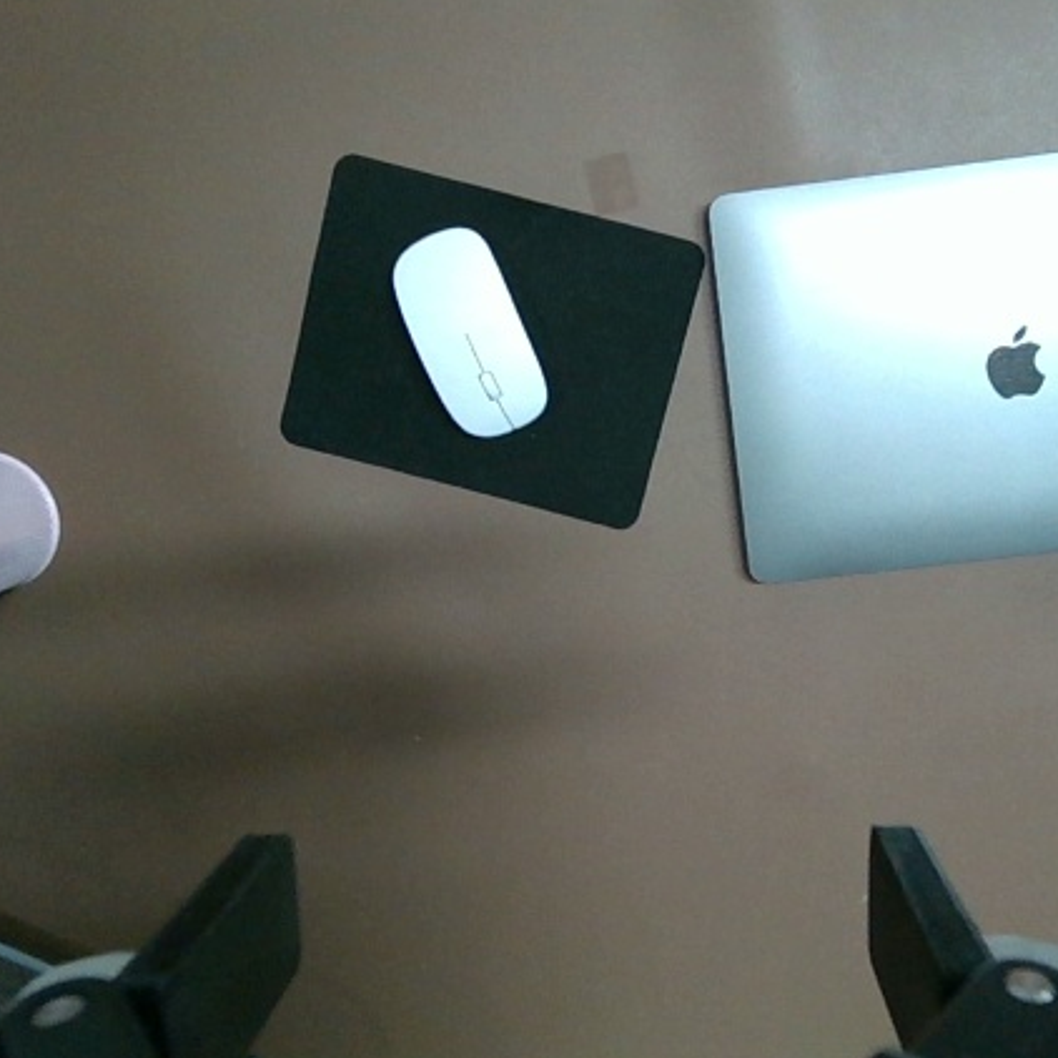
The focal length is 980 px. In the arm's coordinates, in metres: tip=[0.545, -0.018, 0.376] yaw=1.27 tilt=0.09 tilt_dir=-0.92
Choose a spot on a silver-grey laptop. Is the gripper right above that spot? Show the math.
Silver-grey laptop: pixel (1034, 354)
Going straight down, the gripper lands at: (666, 487)
Gap right in the image ≈ 0.197 m
Gap up in the image ≈ 0.070 m
Image right, in the arm's axes = (cos(yaw), sin(yaw)) = (cos(1.27), sin(1.27)) = (0.296, 0.955)
Image up, in the arm's axes = (-sin(yaw), cos(yaw)) = (-0.955, 0.296)
Move = gap right × image right + gap up × image up = 0.197 × (0.296, 0.955) + 0.070 × (-0.955, 0.296) = (-0.009, 0.209) m
Goal = tip + move = (0.545, -0.018) + (-0.009, 0.209) = (0.536, 0.191) m
Distance to move = √((-0.009)² + 0.209²) = 0.209 m
Lined up (within 0.02 m)? 0.209 ≥ 0.02, so no
